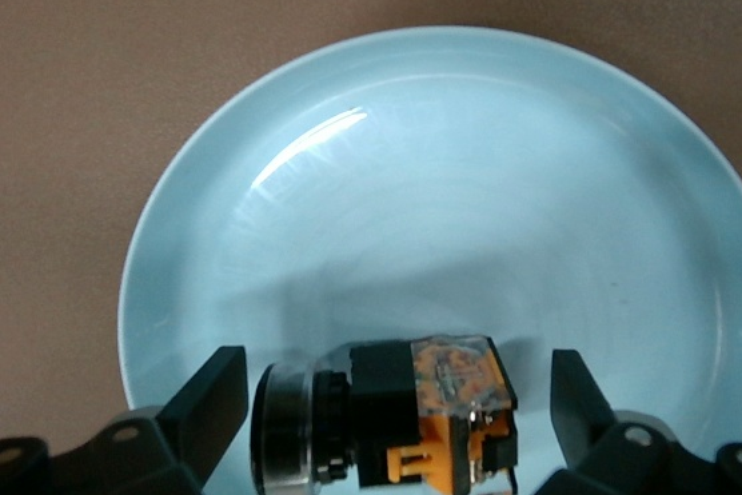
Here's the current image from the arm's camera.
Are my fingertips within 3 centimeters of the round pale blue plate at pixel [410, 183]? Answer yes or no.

no

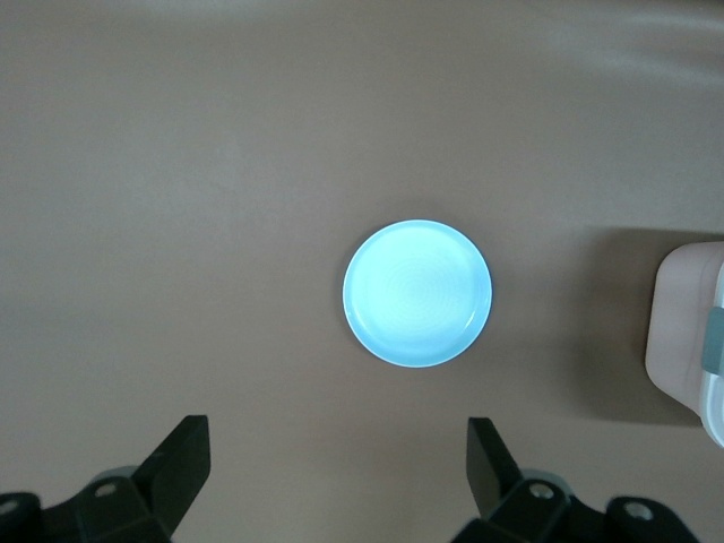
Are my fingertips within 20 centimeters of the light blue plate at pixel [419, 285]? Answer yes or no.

no

